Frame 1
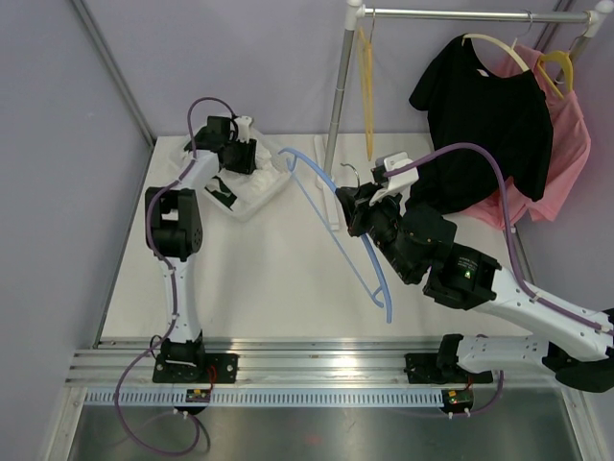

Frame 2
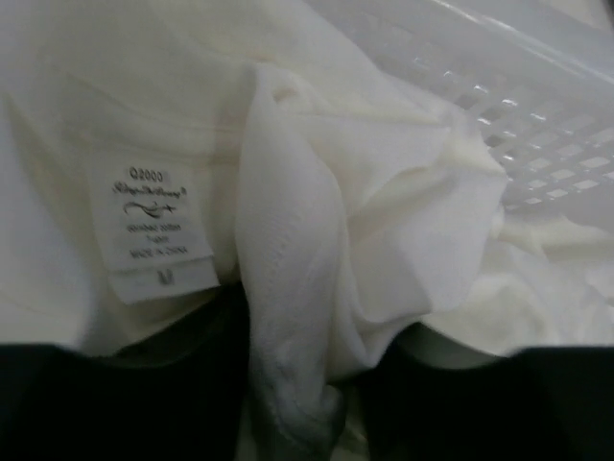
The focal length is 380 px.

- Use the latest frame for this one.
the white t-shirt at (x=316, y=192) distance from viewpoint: 8.8 cm
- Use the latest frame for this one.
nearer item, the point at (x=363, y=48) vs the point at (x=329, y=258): the point at (x=329, y=258)
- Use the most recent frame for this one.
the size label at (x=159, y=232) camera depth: 10.1 cm
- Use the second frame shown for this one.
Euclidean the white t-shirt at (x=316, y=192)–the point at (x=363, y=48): 5.1 cm
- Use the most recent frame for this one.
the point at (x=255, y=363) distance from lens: 8.9 cm
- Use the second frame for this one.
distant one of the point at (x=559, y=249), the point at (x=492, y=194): the point at (x=559, y=249)
